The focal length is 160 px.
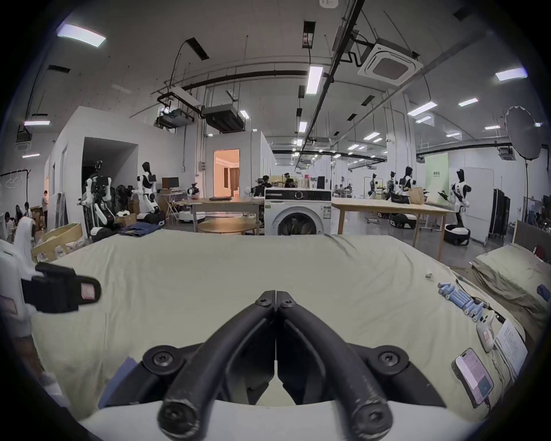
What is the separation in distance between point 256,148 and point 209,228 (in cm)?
516.2

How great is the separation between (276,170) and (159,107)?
19.755 feet

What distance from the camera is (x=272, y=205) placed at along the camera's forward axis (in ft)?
4.552

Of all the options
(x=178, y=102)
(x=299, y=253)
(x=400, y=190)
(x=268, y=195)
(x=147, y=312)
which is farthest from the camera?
(x=178, y=102)

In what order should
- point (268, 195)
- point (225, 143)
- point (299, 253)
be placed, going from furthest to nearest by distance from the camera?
point (225, 143)
point (268, 195)
point (299, 253)

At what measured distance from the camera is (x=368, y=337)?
25.2 centimetres

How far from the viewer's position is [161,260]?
0.572 m

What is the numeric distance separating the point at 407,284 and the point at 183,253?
0.921m

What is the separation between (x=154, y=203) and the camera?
3.123m

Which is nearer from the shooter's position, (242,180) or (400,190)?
(400,190)

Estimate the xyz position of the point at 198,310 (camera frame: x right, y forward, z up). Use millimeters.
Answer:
(-192, 338, -223)

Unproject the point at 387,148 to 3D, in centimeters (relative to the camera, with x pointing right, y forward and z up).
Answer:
(461.0, 523.7, 297.4)

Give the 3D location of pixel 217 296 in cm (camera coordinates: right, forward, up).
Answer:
(-15.9, 40.3, -21.0)

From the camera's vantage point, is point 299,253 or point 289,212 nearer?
point 299,253

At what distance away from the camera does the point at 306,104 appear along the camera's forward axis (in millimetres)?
6717

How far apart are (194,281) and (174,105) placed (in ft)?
20.749

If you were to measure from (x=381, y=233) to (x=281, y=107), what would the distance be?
758.9 centimetres

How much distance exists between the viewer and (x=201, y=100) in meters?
4.541

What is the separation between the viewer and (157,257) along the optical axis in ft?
1.939

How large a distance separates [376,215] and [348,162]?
3.774 metres

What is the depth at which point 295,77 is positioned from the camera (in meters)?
4.665

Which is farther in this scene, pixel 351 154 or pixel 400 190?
pixel 351 154

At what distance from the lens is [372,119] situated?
19.872ft
